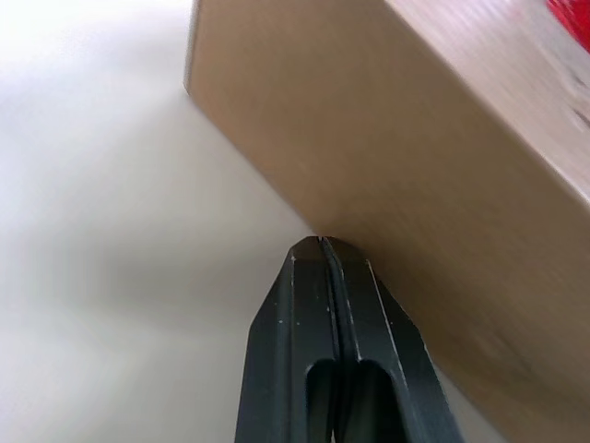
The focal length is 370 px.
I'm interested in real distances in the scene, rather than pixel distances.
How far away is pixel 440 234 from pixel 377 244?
1.7 cm

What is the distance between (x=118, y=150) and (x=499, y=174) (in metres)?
0.092

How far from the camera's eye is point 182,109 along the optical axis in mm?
110

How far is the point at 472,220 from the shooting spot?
0.209ft

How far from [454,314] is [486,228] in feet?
0.083

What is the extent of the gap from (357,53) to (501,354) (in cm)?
6.8

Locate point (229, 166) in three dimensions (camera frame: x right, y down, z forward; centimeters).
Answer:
(-1.8, -1.6, 10.7)

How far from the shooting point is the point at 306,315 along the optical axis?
0.205 ft

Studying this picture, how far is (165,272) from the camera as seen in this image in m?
0.089

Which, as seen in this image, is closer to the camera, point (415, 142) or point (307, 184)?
point (415, 142)

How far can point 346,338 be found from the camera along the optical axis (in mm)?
60

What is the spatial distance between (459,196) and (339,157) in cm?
2.5

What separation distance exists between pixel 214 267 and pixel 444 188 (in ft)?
0.187

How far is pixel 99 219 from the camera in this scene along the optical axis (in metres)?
0.091

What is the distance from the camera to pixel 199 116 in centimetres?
11.1

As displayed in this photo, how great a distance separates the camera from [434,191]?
65 millimetres

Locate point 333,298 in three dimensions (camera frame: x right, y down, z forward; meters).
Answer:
(0.008, 0.014, 0.067)

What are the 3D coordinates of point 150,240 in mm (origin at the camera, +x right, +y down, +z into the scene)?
(-35, 5, 92)

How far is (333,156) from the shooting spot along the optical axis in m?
0.078

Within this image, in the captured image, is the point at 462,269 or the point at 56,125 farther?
the point at 56,125
